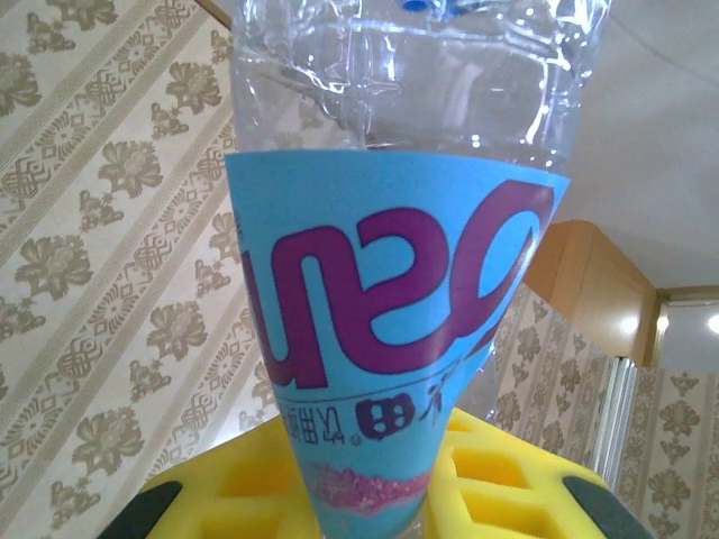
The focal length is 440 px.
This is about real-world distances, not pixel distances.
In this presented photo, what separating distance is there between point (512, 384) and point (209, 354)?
21.39 inches

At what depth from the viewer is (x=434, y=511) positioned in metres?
0.06

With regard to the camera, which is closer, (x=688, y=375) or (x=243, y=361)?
(x=243, y=361)

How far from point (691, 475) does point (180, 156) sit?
991 mm

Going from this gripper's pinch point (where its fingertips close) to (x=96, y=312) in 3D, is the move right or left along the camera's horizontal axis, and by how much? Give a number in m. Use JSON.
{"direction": "left", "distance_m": 0.293}

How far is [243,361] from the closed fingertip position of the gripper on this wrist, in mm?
488

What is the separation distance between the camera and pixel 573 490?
6.0cm

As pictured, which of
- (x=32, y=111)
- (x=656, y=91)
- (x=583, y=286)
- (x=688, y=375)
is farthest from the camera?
(x=583, y=286)

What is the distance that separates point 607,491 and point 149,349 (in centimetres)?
52.0

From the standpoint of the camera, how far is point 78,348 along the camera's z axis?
1.511ft

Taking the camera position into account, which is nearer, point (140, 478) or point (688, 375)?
point (140, 478)

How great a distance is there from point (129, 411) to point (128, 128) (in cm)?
32.4

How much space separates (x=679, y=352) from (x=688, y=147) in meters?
1.33

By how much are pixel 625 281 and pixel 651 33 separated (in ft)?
4.46

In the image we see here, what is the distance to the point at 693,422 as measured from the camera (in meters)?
0.82

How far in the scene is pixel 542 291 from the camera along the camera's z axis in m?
2.18

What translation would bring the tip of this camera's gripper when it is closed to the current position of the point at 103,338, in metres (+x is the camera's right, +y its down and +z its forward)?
(-0.285, 0.040, 0.380)

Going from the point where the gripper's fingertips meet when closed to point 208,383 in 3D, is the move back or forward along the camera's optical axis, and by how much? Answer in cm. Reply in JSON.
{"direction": "forward", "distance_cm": 43.2}

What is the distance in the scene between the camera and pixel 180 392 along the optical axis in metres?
0.51

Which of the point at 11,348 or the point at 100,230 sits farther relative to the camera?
the point at 100,230

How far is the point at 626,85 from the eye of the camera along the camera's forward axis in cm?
153.3

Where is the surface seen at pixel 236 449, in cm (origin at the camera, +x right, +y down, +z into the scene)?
(-2.2, 3.1, 7.4)

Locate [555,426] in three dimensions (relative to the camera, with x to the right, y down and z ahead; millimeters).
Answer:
(376, 305, 849)

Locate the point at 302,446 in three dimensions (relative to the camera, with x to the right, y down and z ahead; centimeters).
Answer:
(-0.8, 2.4, 6.0)

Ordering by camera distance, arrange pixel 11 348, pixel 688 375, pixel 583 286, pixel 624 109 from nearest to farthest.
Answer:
1. pixel 11 348
2. pixel 688 375
3. pixel 624 109
4. pixel 583 286

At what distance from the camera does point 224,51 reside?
1.900 ft

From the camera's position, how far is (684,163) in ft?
5.60
